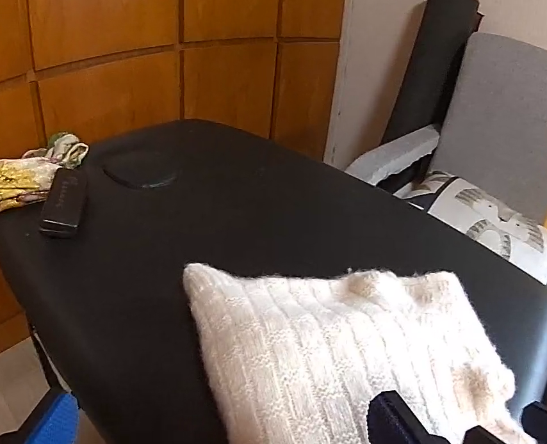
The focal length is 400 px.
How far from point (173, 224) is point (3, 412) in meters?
0.64

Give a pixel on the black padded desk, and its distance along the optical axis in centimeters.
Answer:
(222, 228), 48.3 centimeters

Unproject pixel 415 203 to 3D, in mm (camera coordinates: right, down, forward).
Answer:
(303, -46, 804)

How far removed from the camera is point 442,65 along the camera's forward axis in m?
1.01

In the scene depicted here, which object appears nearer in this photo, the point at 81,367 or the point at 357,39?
the point at 81,367

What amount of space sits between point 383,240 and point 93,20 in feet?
2.11

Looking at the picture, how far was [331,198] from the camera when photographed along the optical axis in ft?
1.88

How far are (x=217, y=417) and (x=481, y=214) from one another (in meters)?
0.72

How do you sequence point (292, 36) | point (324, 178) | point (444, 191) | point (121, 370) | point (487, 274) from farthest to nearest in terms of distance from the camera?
point (292, 36)
point (444, 191)
point (324, 178)
point (487, 274)
point (121, 370)

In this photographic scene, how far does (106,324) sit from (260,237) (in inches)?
8.25

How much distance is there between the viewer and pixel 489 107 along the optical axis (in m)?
0.92

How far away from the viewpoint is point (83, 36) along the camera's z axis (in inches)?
24.83

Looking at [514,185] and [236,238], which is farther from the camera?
[514,185]

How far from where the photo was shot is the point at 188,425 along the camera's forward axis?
0.27m

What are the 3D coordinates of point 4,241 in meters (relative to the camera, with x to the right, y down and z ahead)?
(-0.343, 0.015, 0.421)

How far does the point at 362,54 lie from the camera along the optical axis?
1.26 metres

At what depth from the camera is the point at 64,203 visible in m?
0.47

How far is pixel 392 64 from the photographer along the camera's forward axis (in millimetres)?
1186
